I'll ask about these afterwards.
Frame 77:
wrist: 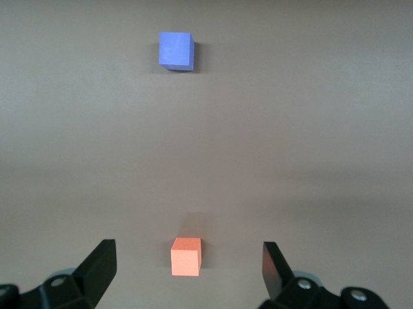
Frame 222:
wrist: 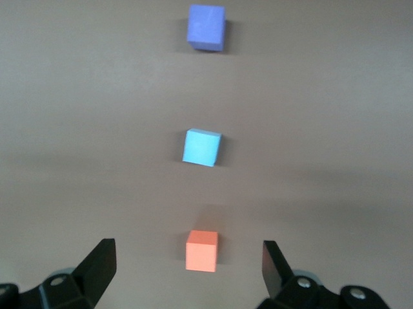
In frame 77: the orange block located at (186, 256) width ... 7 cm.
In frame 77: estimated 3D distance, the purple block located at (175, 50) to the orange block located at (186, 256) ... 43 cm.
